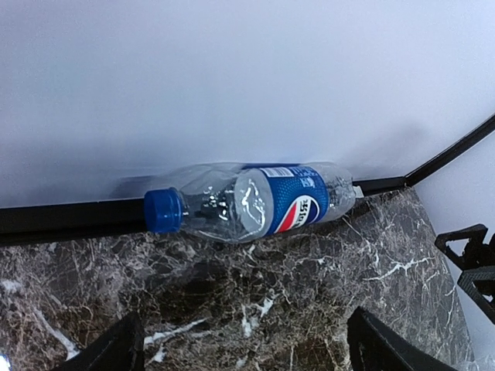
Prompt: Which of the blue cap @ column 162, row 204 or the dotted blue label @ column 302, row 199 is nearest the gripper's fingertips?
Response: the blue cap

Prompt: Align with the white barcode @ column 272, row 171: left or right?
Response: right

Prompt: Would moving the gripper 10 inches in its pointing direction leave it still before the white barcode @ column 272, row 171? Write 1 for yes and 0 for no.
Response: 0

